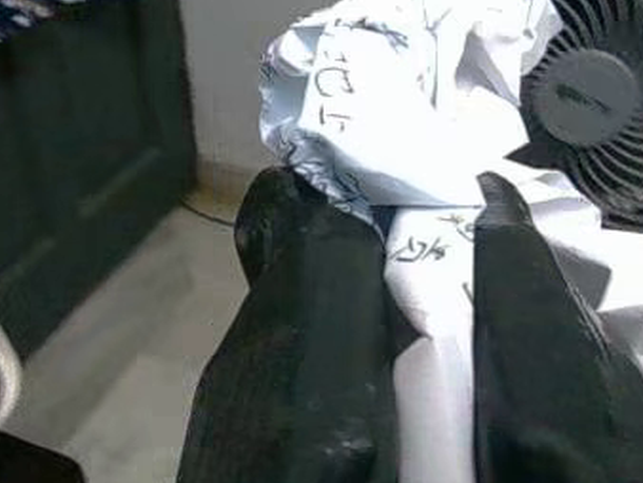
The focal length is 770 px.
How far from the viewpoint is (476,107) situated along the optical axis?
10.1cm

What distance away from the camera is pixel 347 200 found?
0.268 ft

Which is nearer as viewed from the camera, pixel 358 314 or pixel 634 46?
pixel 358 314

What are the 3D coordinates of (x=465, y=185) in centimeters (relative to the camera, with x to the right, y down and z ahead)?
(1.5, -0.6, 8.2)

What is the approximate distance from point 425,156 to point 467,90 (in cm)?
2.5

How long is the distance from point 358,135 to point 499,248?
0.062 feet

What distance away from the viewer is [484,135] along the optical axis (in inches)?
3.96

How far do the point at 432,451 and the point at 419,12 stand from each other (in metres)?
0.058

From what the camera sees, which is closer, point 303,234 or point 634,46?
point 303,234

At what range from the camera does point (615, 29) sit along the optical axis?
0.460 metres

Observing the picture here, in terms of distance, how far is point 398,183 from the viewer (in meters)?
0.080

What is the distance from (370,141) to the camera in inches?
3.21

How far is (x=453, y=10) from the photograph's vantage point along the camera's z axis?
0.102m

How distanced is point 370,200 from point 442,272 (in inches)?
0.51

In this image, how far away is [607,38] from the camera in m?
0.463

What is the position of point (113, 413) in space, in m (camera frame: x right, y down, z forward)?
(-0.300, 0.245, 1.146)

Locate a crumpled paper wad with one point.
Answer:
(419, 99)
